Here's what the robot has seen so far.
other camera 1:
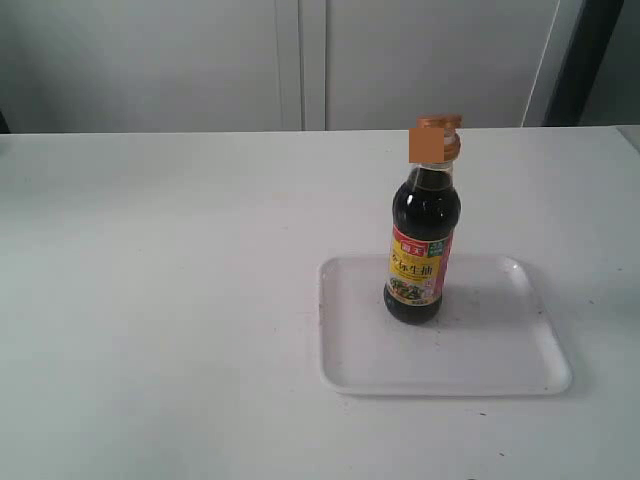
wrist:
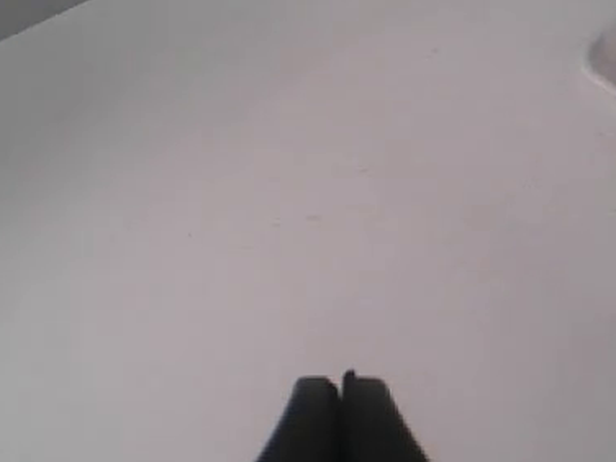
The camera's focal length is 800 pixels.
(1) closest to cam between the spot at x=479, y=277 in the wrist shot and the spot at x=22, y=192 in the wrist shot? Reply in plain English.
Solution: Comparing how far the spot at x=479, y=277 in the wrist shot and the spot at x=22, y=192 in the wrist shot are from the camera, the nearer is the spot at x=479, y=277 in the wrist shot.
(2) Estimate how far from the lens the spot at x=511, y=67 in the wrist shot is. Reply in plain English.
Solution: The distance from the camera to the spot at x=511, y=67 in the wrist shot comes out to 19.4 inches.
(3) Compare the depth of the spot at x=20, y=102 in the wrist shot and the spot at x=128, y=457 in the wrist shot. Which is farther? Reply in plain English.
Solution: In terms of distance to the camera, between the spot at x=20, y=102 in the wrist shot and the spot at x=128, y=457 in the wrist shot the larger belongs to the spot at x=20, y=102 in the wrist shot.
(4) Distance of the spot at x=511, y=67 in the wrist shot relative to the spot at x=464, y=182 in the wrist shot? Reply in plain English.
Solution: The vector from the spot at x=464, y=182 in the wrist shot to the spot at x=511, y=67 in the wrist shot has a length of 4.0 inches.
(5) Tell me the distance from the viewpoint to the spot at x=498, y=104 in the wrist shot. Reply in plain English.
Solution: From where the picture was taken, the spot at x=498, y=104 in the wrist shot is about 18.6 inches away.
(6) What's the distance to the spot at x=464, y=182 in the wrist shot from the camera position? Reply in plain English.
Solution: The depth of the spot at x=464, y=182 in the wrist shot is 17.2 inches.
